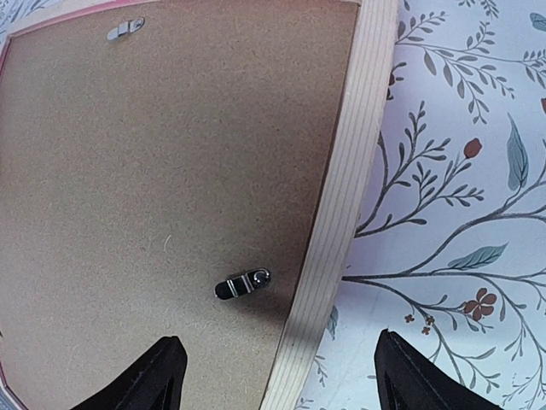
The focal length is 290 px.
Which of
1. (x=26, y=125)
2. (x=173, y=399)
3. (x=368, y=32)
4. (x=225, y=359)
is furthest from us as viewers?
(x=26, y=125)

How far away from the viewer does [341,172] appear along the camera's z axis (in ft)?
0.341

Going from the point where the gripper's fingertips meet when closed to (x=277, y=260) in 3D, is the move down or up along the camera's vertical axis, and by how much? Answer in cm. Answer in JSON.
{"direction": "up", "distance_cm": 3.0}

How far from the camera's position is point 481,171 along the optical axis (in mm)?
100

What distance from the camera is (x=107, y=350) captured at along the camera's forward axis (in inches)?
5.59

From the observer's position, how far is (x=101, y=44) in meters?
0.130

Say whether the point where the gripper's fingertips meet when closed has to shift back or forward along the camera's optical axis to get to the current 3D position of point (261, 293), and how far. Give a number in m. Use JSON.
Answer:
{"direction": "forward", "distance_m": 0.024}

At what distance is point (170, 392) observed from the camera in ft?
0.261

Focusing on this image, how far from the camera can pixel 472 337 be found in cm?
10.3

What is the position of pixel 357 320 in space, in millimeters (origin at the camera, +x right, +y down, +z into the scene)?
(36, 51, 116)

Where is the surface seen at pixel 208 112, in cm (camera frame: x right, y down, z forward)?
(-2.9, -3.9, 11.9)

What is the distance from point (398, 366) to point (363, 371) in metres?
0.052

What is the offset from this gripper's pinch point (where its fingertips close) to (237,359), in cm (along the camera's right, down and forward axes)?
(-1.8, 1.9, 2.7)

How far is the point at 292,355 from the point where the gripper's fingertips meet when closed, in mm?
18

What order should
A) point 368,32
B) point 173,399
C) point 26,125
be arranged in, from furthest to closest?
point 26,125, point 368,32, point 173,399

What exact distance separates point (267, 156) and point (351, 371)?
4.11 inches

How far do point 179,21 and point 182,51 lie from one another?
0.018m

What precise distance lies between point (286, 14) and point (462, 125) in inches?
3.54

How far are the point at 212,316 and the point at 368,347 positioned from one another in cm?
7.2

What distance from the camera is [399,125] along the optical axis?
10.8 cm

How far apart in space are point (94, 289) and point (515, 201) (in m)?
0.218

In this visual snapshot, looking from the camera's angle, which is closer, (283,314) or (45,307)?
(283,314)

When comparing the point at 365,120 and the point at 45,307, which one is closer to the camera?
the point at 365,120

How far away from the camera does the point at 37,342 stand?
0.539 ft

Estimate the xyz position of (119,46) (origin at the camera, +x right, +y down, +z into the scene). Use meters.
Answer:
(-0.084, -0.085, 0.126)

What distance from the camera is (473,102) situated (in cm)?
9.9

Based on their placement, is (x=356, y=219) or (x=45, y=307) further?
(x=45, y=307)
